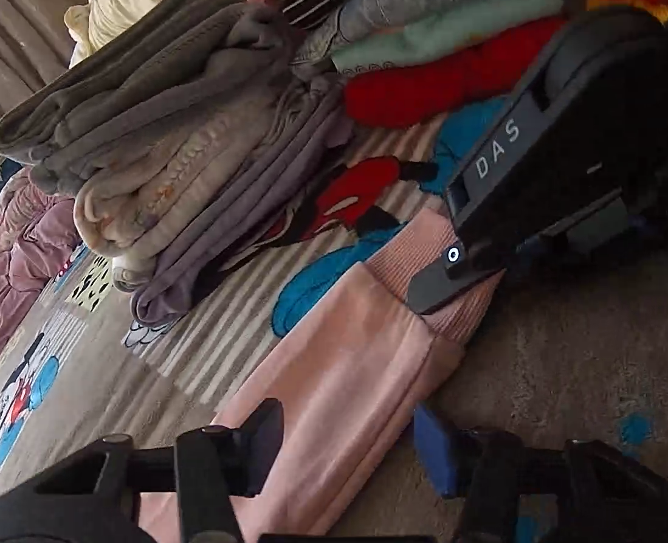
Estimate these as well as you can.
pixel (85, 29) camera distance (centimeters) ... 62.7
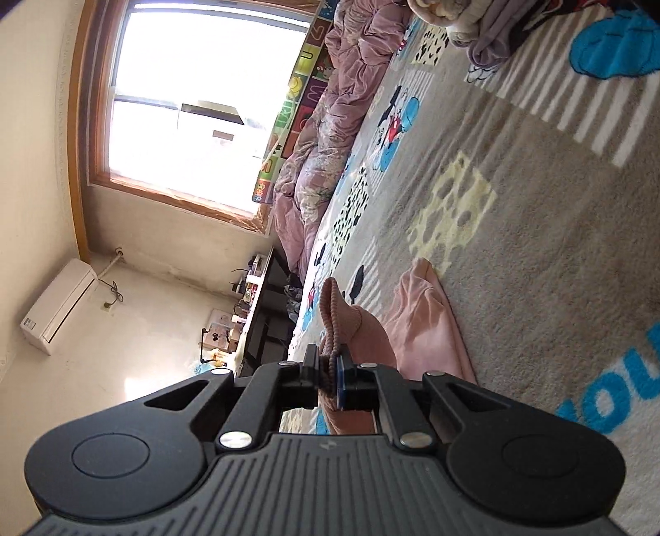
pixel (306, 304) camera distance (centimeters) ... 109.0
